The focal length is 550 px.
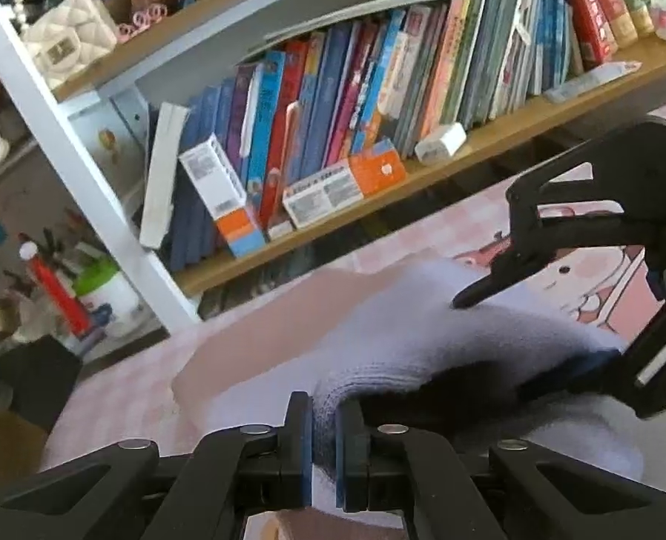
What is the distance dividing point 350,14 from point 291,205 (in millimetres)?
228

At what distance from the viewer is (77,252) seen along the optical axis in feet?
2.553

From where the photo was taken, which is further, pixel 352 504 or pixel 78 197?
pixel 78 197

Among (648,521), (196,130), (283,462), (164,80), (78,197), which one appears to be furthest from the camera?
(164,80)

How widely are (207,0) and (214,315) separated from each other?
14.70 inches

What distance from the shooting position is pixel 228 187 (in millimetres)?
625

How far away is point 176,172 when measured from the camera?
0.610 m

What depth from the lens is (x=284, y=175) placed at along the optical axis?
0.673 m

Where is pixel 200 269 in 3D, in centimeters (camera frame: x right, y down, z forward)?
(-16.9, -0.1, 69.7)

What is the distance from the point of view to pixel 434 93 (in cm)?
63.9

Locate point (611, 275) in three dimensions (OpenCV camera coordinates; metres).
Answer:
(0.206, 0.004, 0.375)

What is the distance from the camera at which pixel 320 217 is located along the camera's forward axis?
641mm

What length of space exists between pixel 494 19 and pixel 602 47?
0.497ft

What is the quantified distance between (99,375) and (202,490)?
67.4 centimetres

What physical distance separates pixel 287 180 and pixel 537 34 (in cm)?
36.7

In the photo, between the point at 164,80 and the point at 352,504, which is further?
the point at 164,80

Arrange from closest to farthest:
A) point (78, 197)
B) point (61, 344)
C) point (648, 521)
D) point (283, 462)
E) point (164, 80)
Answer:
point (648, 521) → point (283, 462) → point (78, 197) → point (61, 344) → point (164, 80)

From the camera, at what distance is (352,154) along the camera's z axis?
2.161 ft

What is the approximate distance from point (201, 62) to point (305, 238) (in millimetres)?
357

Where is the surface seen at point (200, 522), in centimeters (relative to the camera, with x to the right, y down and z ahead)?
(-1.8, 3.4, 6.8)

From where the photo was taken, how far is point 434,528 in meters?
0.067

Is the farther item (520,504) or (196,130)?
(196,130)

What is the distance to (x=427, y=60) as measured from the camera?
2.073ft
